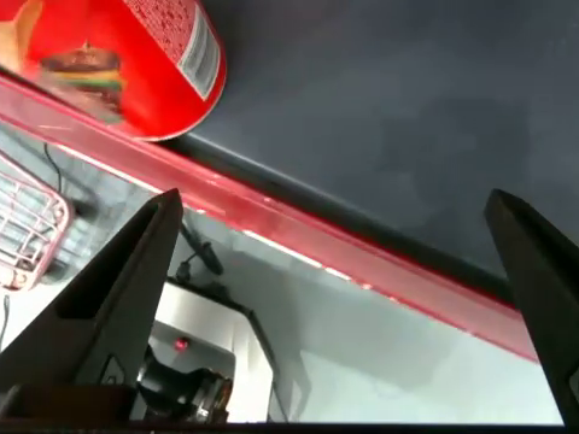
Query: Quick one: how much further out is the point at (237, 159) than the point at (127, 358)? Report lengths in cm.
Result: 9.6
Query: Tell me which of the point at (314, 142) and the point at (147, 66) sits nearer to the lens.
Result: point at (147, 66)
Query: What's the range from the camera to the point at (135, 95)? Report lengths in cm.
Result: 14.1
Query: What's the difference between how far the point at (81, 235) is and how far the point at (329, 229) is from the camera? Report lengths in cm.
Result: 99.4
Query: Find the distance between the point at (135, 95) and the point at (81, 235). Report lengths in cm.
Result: 117.9
